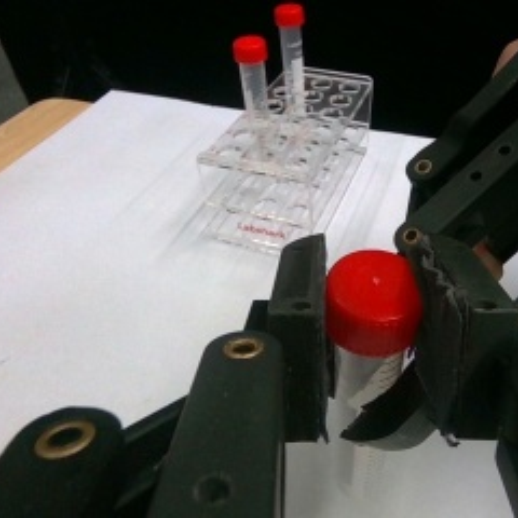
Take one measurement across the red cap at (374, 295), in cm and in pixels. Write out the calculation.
Real size ≈ 2.0 cm
Opposite edges: (374, 251), (374, 355)
Size in the image = 355 - 251 = 104 px
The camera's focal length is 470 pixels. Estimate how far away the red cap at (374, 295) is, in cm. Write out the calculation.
Distance = focal length * real size / size in the image = 470 * 2.0 / 104 = 9.0 cm
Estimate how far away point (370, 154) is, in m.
0.44
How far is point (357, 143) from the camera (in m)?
0.44
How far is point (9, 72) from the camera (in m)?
1.98
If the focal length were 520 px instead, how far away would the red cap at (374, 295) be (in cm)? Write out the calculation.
Distance = focal length * real size / size in the image = 520 * 2.0 / 104 = 10.0 cm
